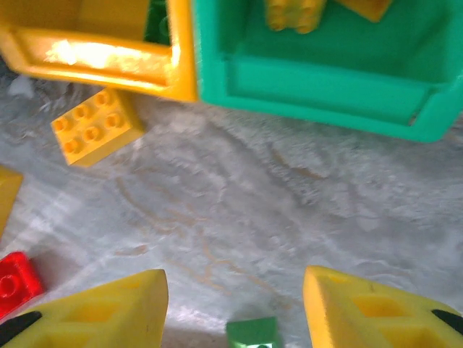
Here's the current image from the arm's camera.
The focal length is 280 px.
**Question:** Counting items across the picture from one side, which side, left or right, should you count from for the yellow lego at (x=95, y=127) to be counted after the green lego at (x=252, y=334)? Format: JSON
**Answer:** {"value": "right"}

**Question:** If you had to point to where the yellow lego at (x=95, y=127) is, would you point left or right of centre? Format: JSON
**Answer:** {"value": "left"}

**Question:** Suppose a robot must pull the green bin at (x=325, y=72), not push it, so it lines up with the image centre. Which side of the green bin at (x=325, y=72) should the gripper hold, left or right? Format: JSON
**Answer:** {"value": "left"}

